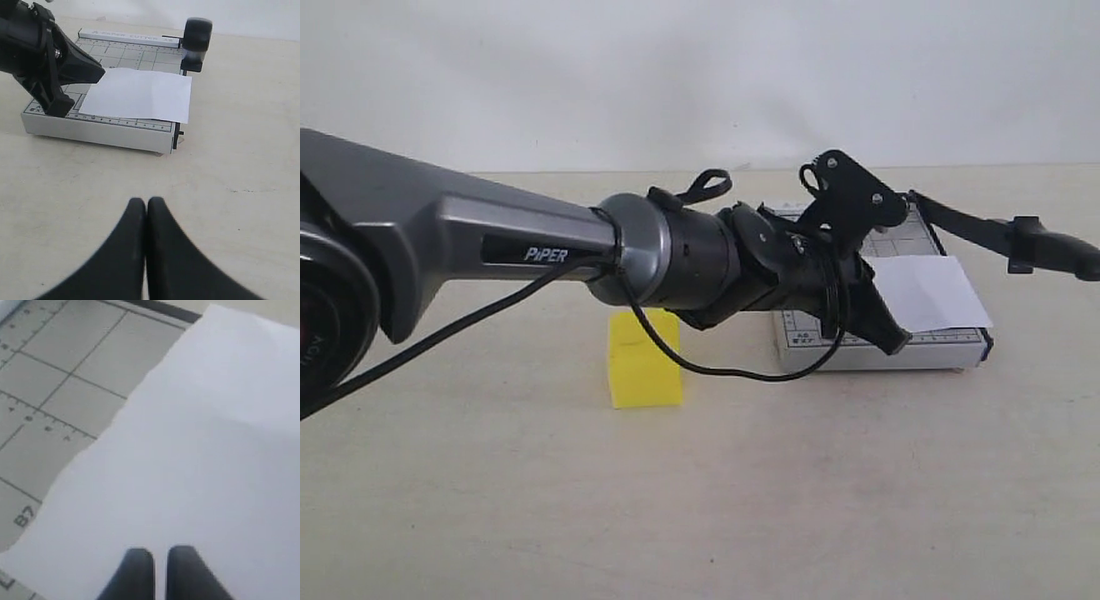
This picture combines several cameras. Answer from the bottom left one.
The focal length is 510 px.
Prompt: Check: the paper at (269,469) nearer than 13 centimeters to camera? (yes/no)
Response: no

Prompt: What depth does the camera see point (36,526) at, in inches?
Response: 6.7

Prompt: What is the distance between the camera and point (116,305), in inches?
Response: 8.9

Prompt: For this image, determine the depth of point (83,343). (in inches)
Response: 8.5

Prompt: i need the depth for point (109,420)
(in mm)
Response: 190

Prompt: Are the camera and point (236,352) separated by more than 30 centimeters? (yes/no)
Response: no

